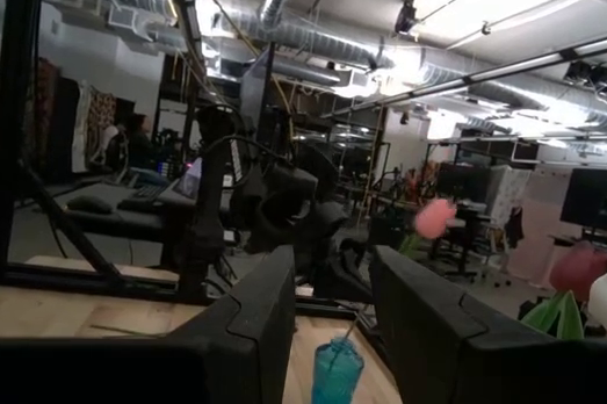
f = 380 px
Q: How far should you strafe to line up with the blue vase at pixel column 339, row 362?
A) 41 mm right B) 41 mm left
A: A
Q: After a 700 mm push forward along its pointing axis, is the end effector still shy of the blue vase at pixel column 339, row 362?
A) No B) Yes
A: A
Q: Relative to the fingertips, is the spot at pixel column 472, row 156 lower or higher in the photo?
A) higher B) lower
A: A
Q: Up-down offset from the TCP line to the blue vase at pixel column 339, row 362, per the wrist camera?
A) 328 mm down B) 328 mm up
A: A
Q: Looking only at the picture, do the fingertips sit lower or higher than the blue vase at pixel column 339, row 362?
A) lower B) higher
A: B
